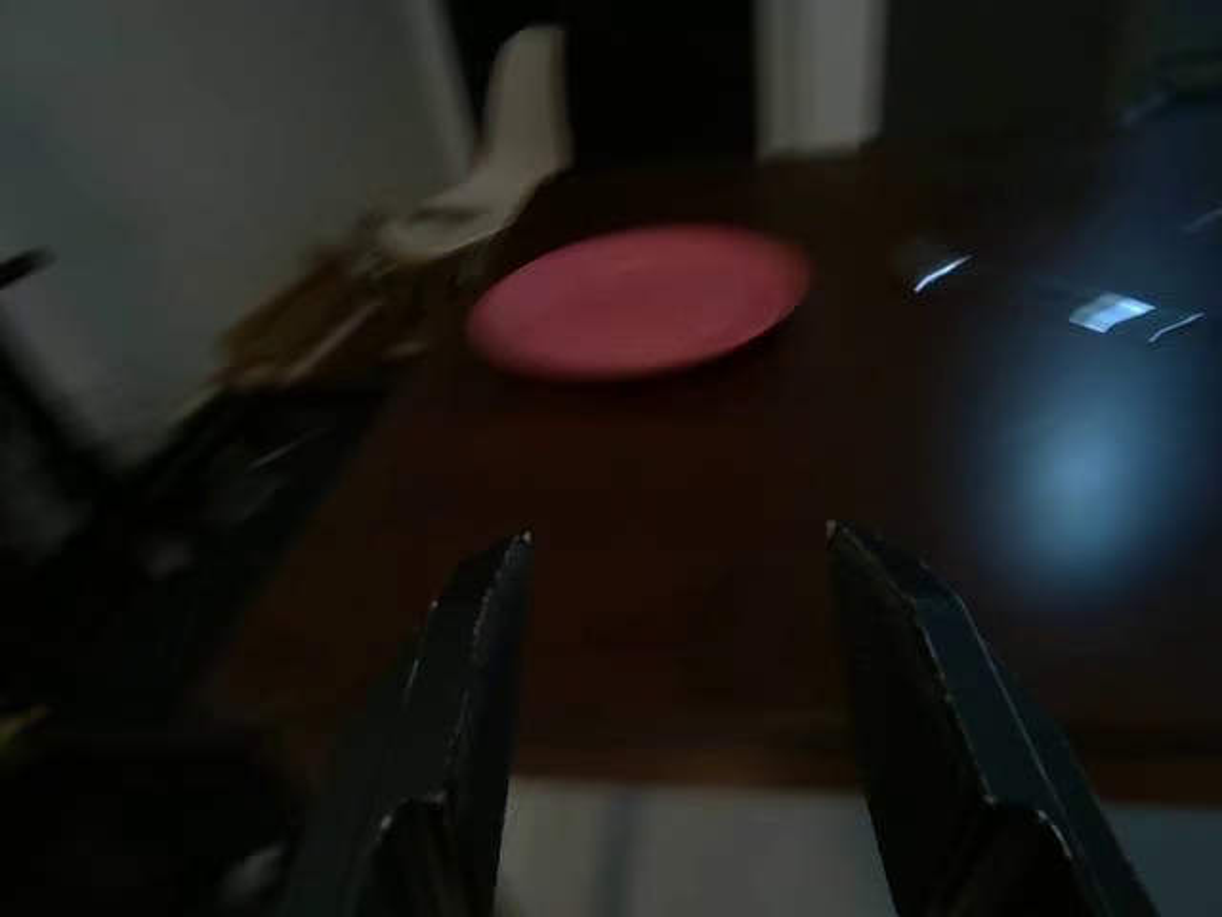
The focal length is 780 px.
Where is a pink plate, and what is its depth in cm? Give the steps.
Position in the image: (732, 277)
Endpoints: (469, 333), (809, 273)
Apparent size = √((809 − 469)² + (333 − 273)²) = 345 px
Physical size ≈ 22.8 cm
Distance from the camera = focal length × physical size ÷ apparent size = 780 × 22.8 ÷ 345 = 51.5 cm
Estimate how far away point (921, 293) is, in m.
0.462
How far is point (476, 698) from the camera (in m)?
0.074
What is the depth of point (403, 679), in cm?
7.6
